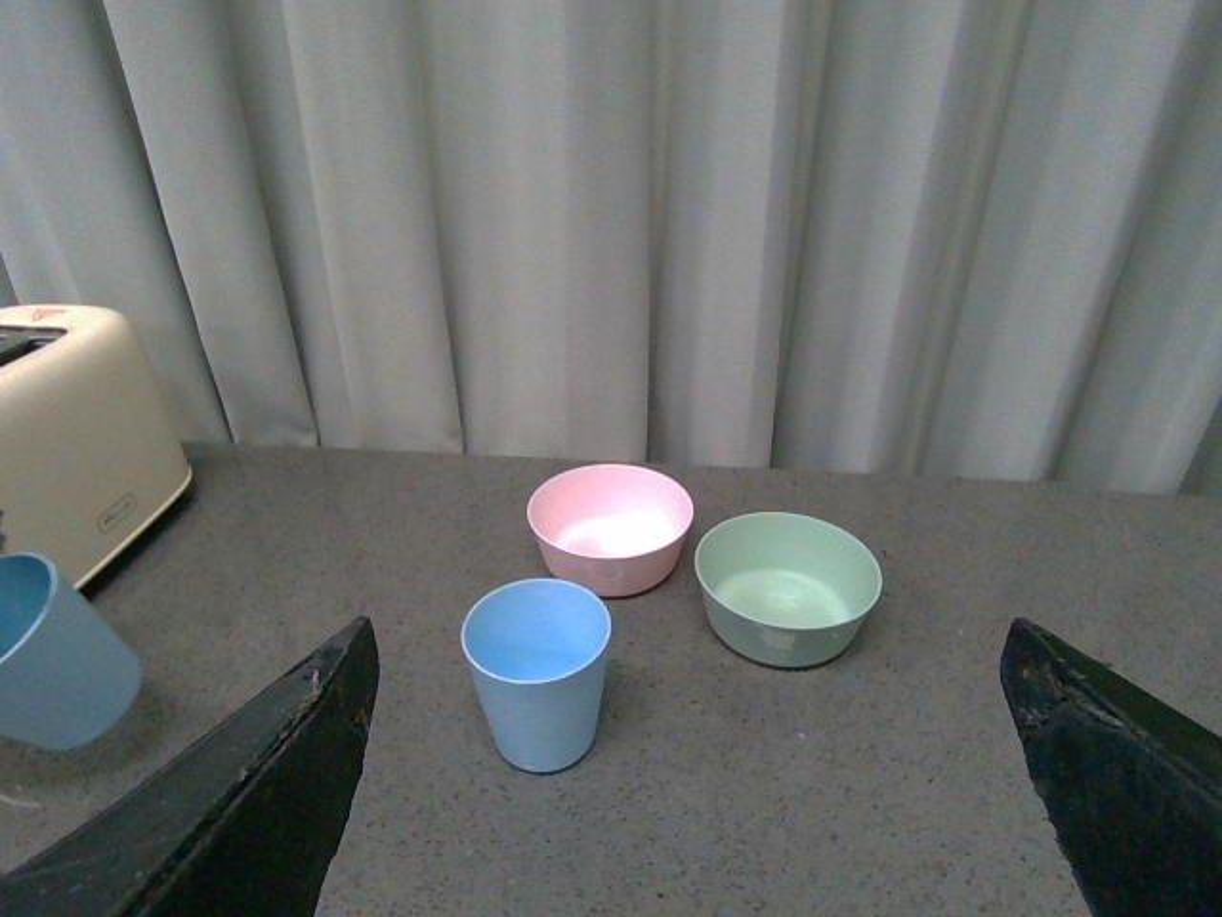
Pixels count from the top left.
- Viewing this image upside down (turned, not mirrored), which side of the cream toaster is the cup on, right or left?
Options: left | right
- left
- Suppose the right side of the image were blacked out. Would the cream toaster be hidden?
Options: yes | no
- no
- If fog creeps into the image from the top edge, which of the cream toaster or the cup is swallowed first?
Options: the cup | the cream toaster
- the cream toaster
